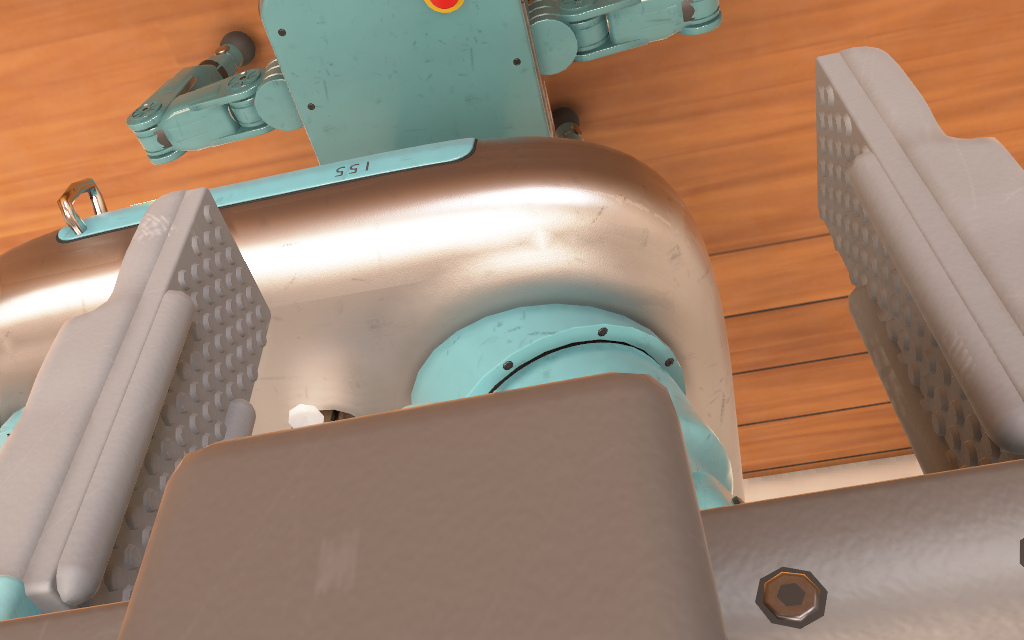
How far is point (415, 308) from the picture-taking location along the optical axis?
0.530 metres

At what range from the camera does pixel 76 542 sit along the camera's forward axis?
0.101m

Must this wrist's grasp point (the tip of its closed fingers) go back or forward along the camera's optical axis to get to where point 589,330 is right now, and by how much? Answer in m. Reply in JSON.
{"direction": "forward", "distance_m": 0.358}

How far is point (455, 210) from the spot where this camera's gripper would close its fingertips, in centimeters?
35.3

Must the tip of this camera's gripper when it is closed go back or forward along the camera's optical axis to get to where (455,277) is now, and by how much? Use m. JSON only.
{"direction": "forward", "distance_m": 0.362}

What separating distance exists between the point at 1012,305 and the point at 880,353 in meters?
0.032

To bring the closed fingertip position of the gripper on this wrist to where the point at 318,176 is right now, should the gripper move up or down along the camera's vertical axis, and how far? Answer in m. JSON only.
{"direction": "up", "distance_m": 0.061}

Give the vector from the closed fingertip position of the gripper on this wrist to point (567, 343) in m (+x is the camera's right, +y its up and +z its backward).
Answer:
(0.029, -0.033, -0.357)

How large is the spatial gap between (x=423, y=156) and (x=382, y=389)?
0.138m

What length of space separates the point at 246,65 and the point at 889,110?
133.8cm

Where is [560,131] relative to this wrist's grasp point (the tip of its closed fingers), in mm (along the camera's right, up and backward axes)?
(68, 248, -1215)

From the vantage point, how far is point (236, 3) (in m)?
1.296

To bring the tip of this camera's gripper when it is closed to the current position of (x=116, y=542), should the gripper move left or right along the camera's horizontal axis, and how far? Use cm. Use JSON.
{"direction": "left", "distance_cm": 4.6}

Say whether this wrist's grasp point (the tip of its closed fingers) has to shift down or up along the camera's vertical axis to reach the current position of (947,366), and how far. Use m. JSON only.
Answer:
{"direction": "down", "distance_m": 0.025}

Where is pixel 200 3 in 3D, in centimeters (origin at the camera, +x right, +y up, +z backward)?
(-41.8, 42.4, -129.5)

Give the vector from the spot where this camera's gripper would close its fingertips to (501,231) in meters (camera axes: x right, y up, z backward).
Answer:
(-0.007, 0.026, -0.351)

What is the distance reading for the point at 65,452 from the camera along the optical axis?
0.110 meters

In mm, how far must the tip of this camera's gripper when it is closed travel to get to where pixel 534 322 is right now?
361

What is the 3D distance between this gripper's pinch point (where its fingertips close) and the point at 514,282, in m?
0.362

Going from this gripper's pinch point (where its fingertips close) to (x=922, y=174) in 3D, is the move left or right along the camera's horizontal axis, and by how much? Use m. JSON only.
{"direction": "right", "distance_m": 0.048}
